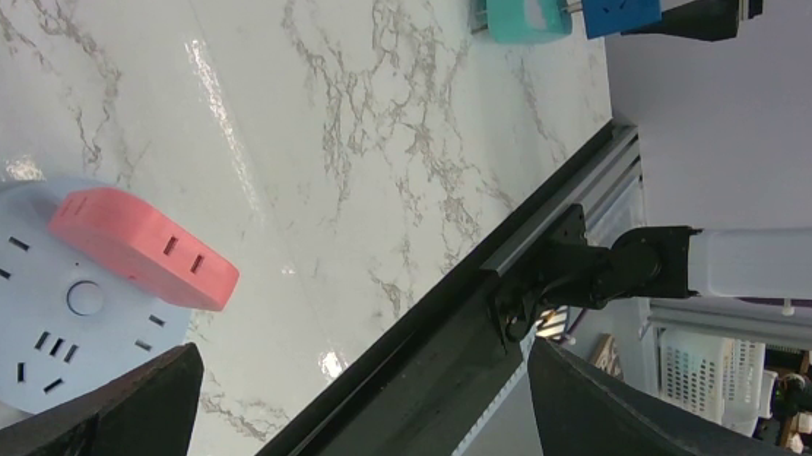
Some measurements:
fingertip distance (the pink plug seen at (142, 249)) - 10 cm
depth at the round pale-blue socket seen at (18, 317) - 22 cm
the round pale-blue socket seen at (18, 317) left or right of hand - Left
